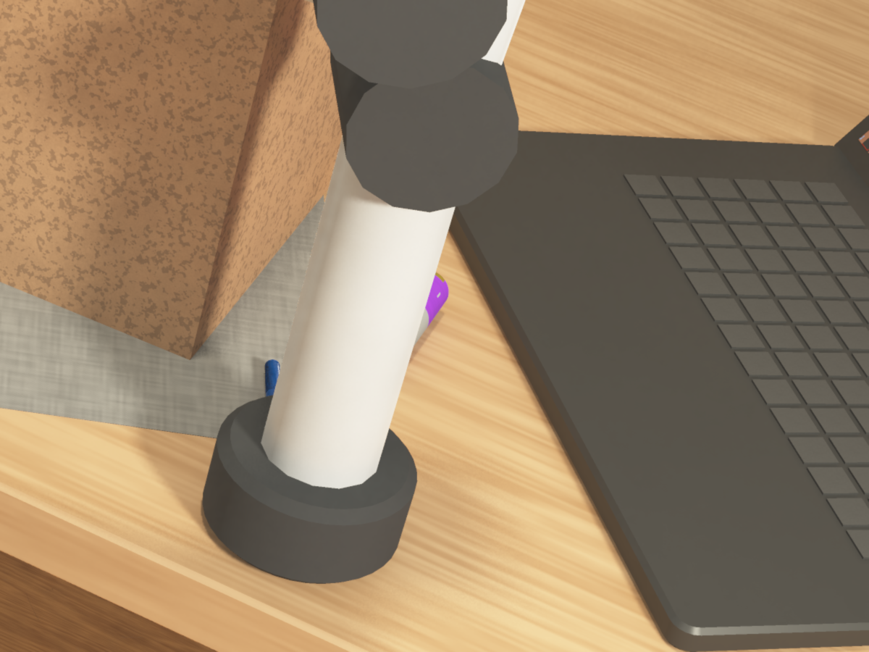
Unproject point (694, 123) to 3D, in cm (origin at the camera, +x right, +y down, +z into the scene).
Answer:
(12.7, -9.9, 130.8)

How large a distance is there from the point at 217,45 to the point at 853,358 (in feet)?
1.084

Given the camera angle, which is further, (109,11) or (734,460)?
(734,460)

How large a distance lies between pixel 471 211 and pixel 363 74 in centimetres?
38.7

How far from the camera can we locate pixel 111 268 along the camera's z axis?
1038mm

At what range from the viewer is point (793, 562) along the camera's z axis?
1017 millimetres

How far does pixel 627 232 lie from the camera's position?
118.4 cm

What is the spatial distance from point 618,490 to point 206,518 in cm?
16.3

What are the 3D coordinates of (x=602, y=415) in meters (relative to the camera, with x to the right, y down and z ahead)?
(0.067, 0.036, 1.065)

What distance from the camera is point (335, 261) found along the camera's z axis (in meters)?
0.898

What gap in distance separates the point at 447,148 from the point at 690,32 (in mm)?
553

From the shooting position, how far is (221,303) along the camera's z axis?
41.83 inches

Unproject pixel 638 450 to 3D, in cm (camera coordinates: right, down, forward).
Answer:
(8.0, 4.9, 105.1)

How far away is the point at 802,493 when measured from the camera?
1.055m

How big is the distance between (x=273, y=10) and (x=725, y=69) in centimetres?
45.2

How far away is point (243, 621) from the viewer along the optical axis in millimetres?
946

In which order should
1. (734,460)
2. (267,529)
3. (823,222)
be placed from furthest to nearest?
(823,222) → (734,460) → (267,529)

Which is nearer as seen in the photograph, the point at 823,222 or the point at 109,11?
the point at 109,11

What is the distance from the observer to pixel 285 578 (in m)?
0.952

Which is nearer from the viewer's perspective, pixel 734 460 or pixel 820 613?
pixel 820 613

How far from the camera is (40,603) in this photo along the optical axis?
1969 mm

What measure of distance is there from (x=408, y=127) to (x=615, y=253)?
1.082ft

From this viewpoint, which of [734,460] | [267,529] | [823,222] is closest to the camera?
[267,529]
